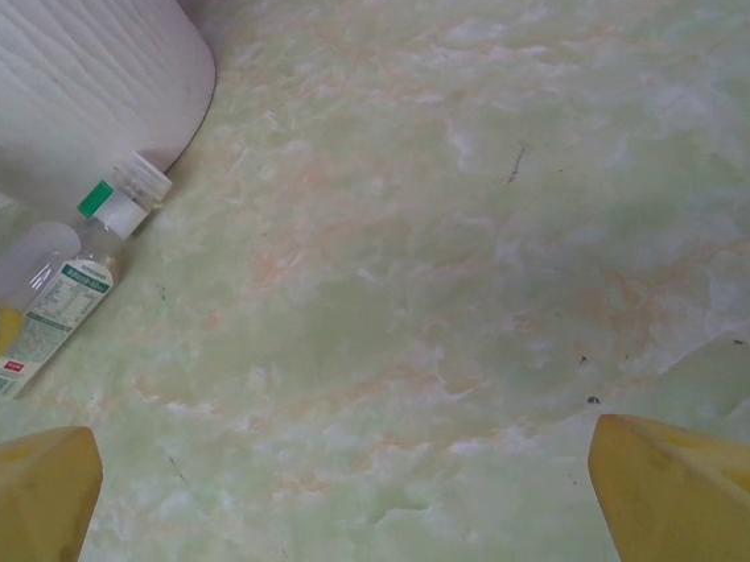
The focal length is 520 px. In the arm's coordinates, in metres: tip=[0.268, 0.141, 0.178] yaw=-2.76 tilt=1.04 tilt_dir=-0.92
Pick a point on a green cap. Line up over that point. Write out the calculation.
Green cap: pixel (97, 199)
Where the gripper would land: (504, 507)
Error right in the picture ~ -0.235 m
Error up in the picture ~ 0.202 m
Picture right, in the arm's axes = (cos(yaw), sin(yaw)) = (cos(-2.76), sin(-2.76)) = (-0.928, -0.372)
Picture up, in the arm's axes = (-sin(yaw), cos(yaw)) = (0.372, -0.928)
Move = error right * picture right + error up * picture up = -0.235 * (-0.928, -0.372) + 0.202 * (0.372, -0.928) = (0.293, -0.100) m
Target = tip + move = (0.268, 0.141) + (0.293, -0.100) = (0.561, 0.041) m
Distance to move = sqrt(0.293**2 + (-0.100)**2) = 0.310 m
Lined up to begin with (within 0.02 m)? 0.310 >= 0.02, so no
